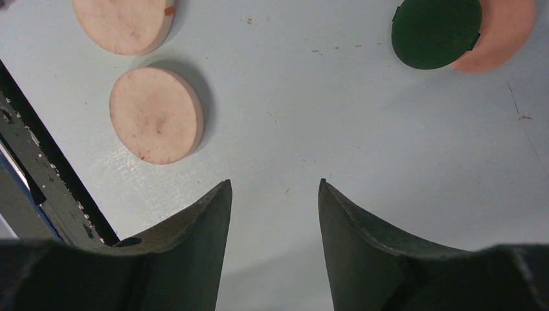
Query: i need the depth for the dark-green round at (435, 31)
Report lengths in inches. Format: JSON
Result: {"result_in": 6.9}
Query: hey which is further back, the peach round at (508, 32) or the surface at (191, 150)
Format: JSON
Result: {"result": "surface at (191, 150)"}
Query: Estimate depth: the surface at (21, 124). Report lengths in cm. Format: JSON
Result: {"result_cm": 30.2}
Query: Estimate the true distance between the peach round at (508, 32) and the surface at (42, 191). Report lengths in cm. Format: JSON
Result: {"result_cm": 46.2}
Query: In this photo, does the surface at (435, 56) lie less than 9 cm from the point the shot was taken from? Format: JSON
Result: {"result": false}
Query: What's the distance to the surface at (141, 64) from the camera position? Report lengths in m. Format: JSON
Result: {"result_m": 0.248}
